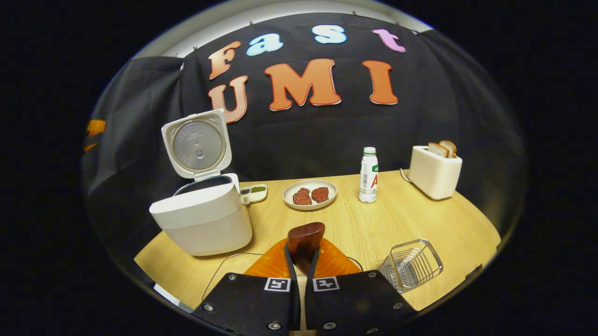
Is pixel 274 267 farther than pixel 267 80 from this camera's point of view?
No

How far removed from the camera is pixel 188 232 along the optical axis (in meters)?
0.231

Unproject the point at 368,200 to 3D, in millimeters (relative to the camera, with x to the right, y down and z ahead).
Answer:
(220, 107, 441)

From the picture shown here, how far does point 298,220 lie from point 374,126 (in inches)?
24.24

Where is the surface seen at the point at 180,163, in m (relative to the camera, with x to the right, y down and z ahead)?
(-0.424, -0.032, 0.405)

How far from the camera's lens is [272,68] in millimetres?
627

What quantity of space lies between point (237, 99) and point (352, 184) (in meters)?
0.815

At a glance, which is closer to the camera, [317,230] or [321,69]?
[317,230]

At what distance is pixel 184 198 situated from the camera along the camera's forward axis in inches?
9.68

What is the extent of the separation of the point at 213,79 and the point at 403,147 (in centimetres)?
127.0

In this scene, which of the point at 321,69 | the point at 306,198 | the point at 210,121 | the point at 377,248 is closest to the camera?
the point at 377,248

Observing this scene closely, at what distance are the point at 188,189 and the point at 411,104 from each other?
1098 millimetres

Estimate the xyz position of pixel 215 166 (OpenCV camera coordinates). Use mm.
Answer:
(-306, -19, 476)

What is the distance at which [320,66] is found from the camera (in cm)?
58.6

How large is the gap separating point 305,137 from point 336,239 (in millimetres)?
584

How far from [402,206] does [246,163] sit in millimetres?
848

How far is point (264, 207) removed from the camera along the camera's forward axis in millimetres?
528

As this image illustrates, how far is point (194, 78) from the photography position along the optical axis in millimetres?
684

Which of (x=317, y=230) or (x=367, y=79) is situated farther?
(x=367, y=79)

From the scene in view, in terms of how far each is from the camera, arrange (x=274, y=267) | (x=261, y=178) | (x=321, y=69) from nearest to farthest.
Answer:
1. (x=274, y=267)
2. (x=321, y=69)
3. (x=261, y=178)

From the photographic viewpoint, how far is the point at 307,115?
709 mm

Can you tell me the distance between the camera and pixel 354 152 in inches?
29.07

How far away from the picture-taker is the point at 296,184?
0.638 metres
